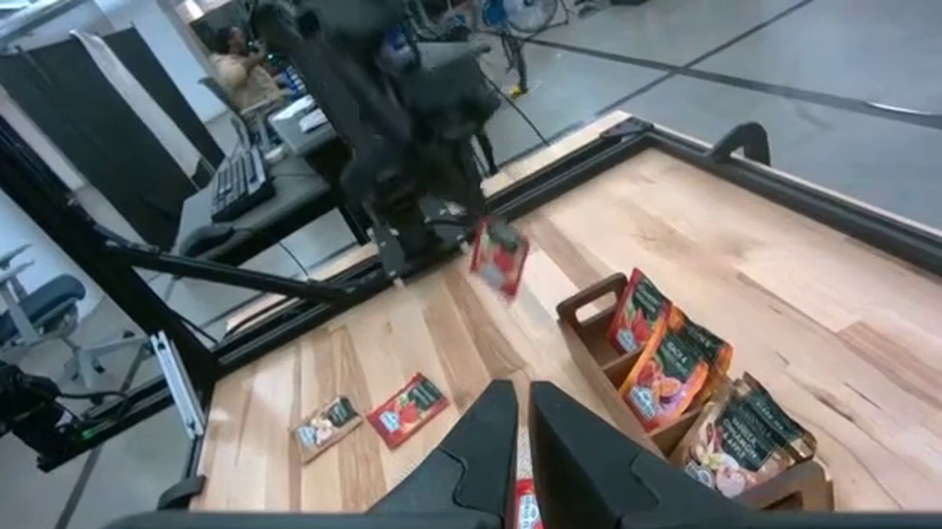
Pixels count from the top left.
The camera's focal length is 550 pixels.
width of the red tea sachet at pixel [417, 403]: 7.4 centimeters
